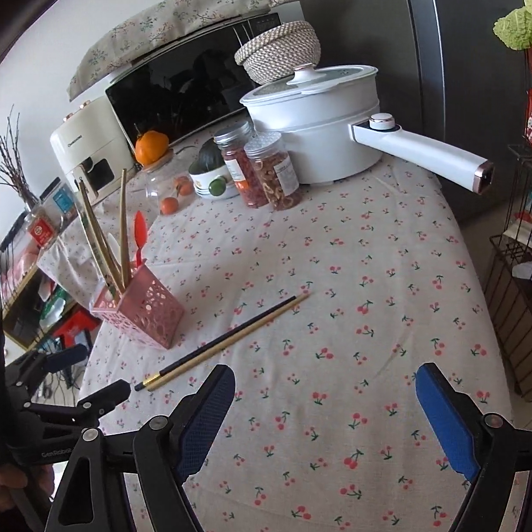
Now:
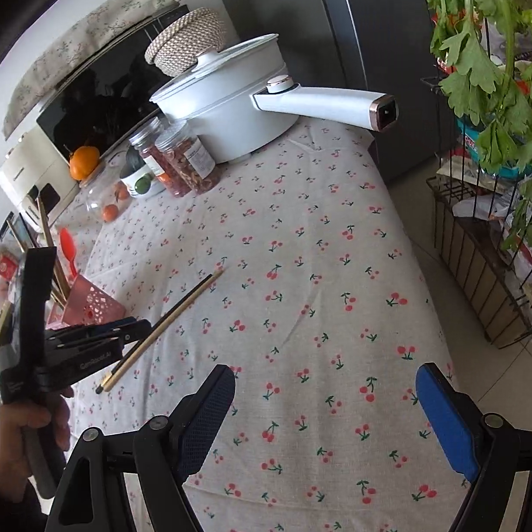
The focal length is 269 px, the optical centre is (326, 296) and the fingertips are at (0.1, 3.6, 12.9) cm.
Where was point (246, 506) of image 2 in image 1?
[314, 528]
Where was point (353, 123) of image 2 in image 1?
[452, 179]
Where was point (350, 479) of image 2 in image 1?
[425, 505]
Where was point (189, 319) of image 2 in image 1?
[267, 337]
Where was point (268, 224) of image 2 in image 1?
[358, 259]
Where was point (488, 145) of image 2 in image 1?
out of view
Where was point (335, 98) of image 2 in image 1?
[435, 150]
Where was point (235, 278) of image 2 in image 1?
[323, 306]
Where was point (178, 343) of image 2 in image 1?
[252, 359]
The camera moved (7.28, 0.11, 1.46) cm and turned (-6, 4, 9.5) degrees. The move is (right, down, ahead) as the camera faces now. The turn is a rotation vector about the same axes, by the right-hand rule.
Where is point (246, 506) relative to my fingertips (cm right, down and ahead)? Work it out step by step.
In image 1: (314, 528)
Lens distortion: too large to triangulate
Depth ≈ 15.8 cm
Right of the camera ≈ -6.4 cm
Down from the camera ≈ 16.8 cm
Offset = (right, down, depth) - fingertips = (-6.4, 16.8, 15.8) - (0.1, 3.6, 12.9) = (-6.5, 13.2, 2.9) cm
Between the fingers? no
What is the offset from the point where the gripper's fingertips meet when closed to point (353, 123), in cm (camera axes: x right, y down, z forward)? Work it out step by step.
In image 1: (452, 179)
Lens distortion: too large to triangulate
Depth ≈ 23.2 cm
Right of the camera ≈ 2.7 cm
Down from the camera ≈ -17.7 cm
Offset = (right, down, depth) - fingertips = (2.7, -17.7, 23.2) - (0.1, 3.6, 12.9) = (2.6, -21.3, 10.3) cm
Between the fingers? no
